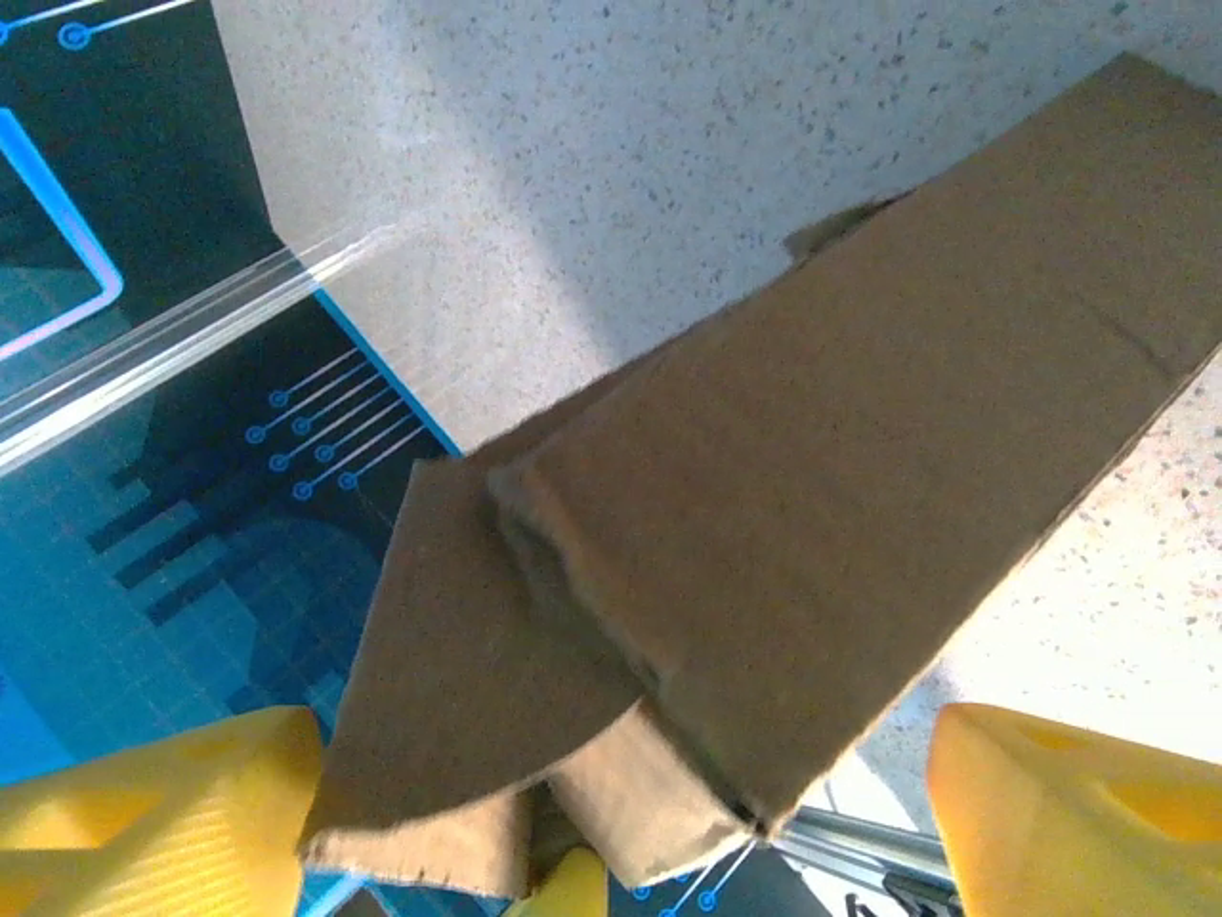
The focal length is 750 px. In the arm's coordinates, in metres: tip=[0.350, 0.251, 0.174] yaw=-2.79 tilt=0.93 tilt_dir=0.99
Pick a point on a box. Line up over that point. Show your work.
Box: at (821, 516)
Where the gripper would land: (1186, 193)
Gap right in the image ≈ 0.000 m
Gap up in the image ≈ 0.014 m, after correcting for the viewing angle (in raw pixels, the point is below the landing spot)
Image right, in the arm's axes = (cos(yaw), sin(yaw)) = (cos(-2.79), sin(-2.79)) = (-0.939, -0.344)
Image up, in the arm's axes = (-sin(yaw), cos(yaw)) = (0.344, -0.939)
Move = gap right × image right + gap up × image up = 0.000 × (-0.939, -0.344) + 0.014 × (0.344, -0.939) = (0.005, -0.013) m
Target = tip + move = (0.350, 0.251) + (0.005, -0.013) = (0.355, 0.238) m
Distance to move = √(0.005² + (-0.013)²) = 0.014 m
Lined up already (within 0.02 m)? 0.014 < 0.02, so yes
